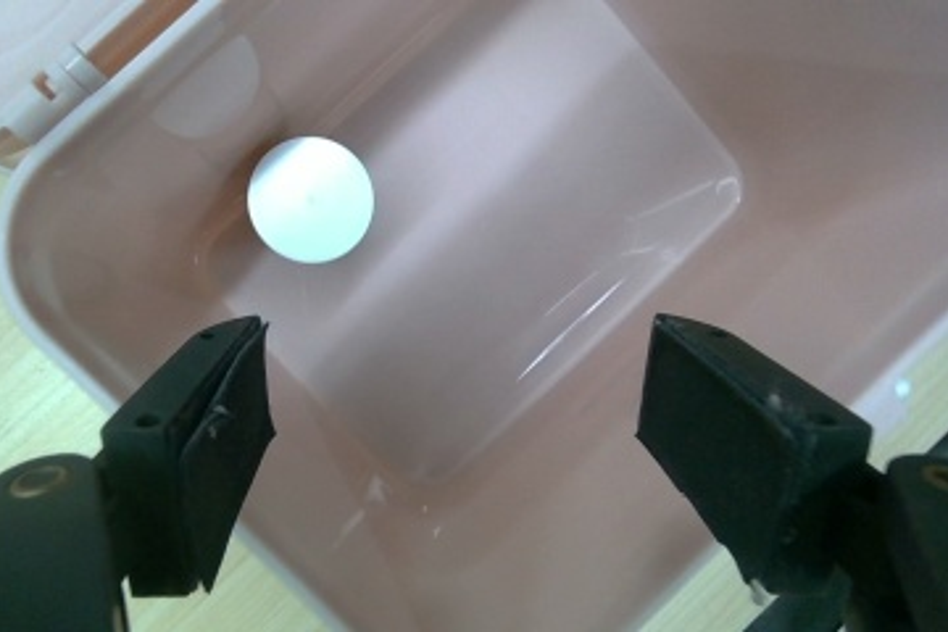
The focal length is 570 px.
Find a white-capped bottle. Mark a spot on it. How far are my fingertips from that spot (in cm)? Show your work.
Where the fingertips would meet: at (449, 354), depth ≈ 11.4 cm
White-capped bottle: at (312, 201), depth ≈ 18.0 cm
Forward = object depth - fingertip depth = 18.0 - 11.4 = 6.6 cm
Right of the fingertips ≈ -3.7 cm
Down from the fingertips ≈ -4.4 cm
Total distance = √(forward² + right² + down²) = √(6.6² + (-3.7)² + (-4.4)²) = 8.8 cm
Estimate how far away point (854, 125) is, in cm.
19.0
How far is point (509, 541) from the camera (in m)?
0.190
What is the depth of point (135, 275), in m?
0.174
